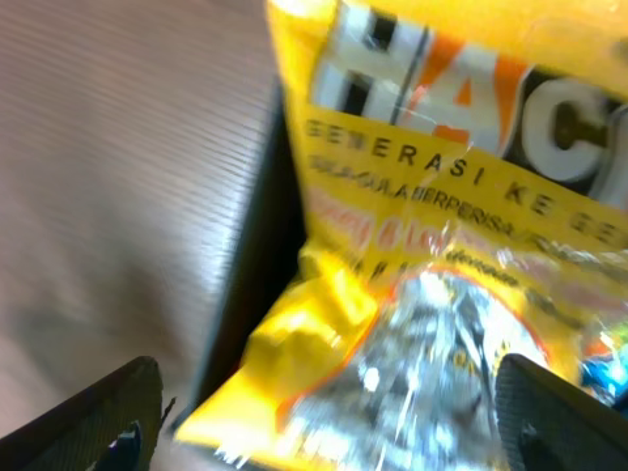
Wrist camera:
Should the jaws be shifted right to match up with the packet?
yes
Vertical misalignment, gripper frame, to the packet: how much and which way in centimeters? Roughly is fine.
3 up
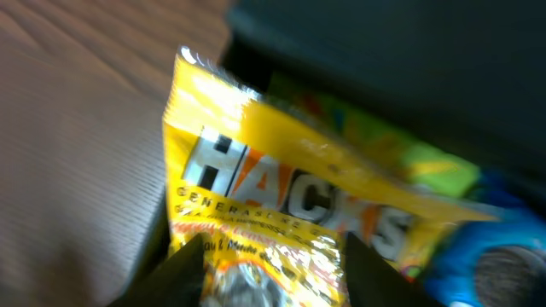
Vertical misalignment, gripper frame, to the packet @ x=271, y=188: how much and which way in centimeters? Roughly is fine.
2 up
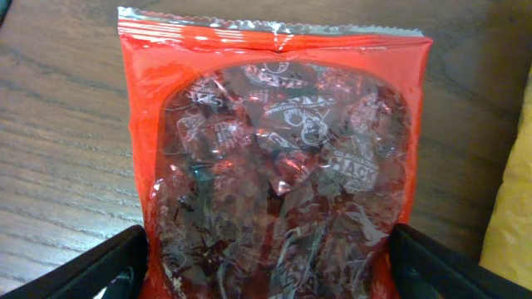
Vertical misalignment, gripper frame, to the packet: how much and which way in centimeters? Roughly is fine.
5 up
